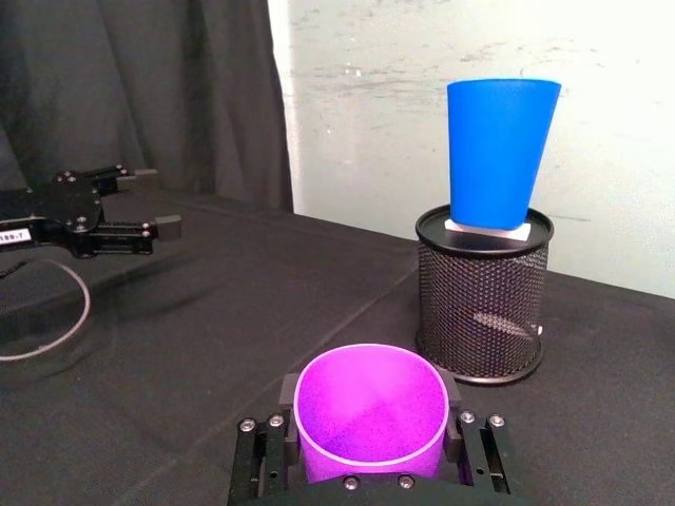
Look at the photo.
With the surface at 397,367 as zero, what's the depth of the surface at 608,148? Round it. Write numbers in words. forty-three centimetres
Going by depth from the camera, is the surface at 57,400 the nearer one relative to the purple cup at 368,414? no
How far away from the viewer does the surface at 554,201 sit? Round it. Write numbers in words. sixty-six centimetres
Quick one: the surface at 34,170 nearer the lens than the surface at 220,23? yes
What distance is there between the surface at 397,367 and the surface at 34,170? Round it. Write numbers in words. seventy-four centimetres
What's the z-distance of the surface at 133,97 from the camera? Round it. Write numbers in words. seventy-four centimetres
